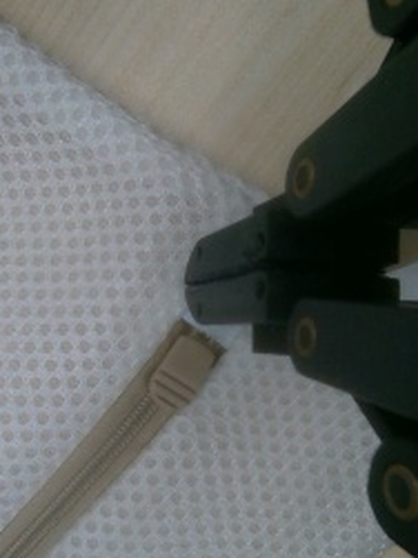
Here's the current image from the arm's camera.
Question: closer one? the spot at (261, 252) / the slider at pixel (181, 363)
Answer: spot at (261, 252)

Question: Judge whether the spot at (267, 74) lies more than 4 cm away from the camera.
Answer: Yep.

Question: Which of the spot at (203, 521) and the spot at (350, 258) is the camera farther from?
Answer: spot at (203, 521)

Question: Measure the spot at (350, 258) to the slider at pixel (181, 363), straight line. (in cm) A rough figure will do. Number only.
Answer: 5

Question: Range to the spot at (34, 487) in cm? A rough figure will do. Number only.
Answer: 11

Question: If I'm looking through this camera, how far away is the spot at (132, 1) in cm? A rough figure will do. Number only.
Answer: 11

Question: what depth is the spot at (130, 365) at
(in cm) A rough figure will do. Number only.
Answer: 11

